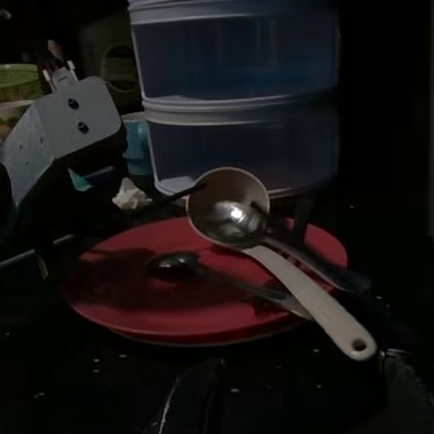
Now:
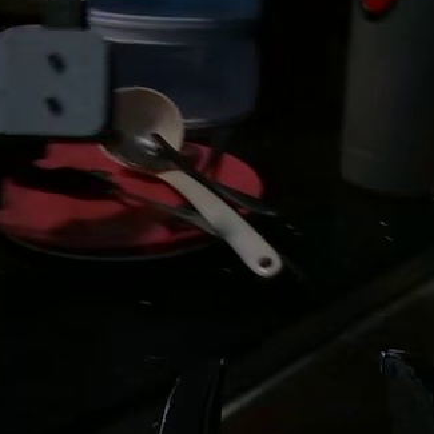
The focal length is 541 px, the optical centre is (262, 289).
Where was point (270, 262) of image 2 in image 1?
[363, 345]
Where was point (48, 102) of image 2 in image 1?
moved
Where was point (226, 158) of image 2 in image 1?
[310, 229]
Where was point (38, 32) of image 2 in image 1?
moved
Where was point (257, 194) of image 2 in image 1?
[343, 264]
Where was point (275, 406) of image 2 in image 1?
out of view
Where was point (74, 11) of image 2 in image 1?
moved
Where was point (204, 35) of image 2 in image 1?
[284, 110]
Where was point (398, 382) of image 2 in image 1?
on the gripper
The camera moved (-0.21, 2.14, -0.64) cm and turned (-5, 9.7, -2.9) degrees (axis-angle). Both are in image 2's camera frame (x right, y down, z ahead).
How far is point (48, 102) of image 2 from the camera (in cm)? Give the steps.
Same point in image 1: it moved, so can't triangulate
Estimated depth ≈ 25.7 cm
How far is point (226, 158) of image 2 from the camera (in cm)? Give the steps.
Same point in image 1: (310, 229)
Lens distortion: small
Without the rotation = (310, 229) rotated by (5, -9.7, 2.9) degrees = (222, 181)
Parallax in y = 181 - 158 = 23 px
Pixels from centre = 181 - 289 = -108 px
Depth = (focal length · move down - pixels from centre · move ahead) / parallax = (541 · 2.14 - (-108) · (-0.64)) / 23 = (1157.74 - 69.12) / 23 = 1088.62 / 23 = 47.3 cm
